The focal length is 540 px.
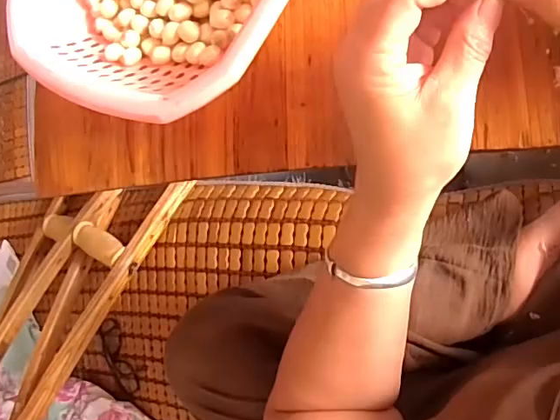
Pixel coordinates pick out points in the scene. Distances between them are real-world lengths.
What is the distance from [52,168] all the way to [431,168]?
14.03 inches

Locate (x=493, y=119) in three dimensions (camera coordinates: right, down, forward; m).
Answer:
(0.127, -0.056, 0.301)

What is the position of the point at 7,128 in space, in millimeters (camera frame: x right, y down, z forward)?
(-532, -159, 928)

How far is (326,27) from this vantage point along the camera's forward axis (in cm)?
34.5

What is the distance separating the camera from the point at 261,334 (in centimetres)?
47.4

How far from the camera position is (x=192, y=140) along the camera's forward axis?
393 millimetres

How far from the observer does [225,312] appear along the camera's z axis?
488 mm

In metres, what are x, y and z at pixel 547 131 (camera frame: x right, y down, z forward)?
(0.156, -0.048, 0.285)

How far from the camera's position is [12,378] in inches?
33.01

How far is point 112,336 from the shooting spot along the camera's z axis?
2.520 ft

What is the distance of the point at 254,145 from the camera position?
36.7 cm

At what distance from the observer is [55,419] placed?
2.499 ft

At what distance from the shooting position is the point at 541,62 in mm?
285

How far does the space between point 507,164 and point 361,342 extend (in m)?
0.664
